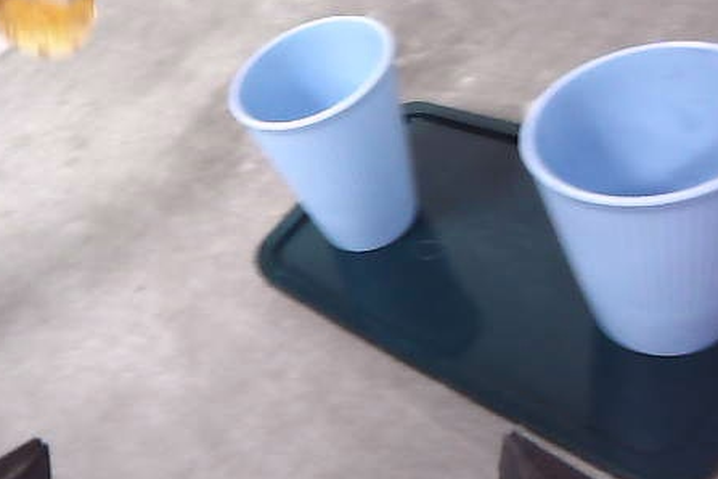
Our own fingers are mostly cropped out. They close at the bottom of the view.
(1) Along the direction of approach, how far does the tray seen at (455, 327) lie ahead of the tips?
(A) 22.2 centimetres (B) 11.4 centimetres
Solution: A
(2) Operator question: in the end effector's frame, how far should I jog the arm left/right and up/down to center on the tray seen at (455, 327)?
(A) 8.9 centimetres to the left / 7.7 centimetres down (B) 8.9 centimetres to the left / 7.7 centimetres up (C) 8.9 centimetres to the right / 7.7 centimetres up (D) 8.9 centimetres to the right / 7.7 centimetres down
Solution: D
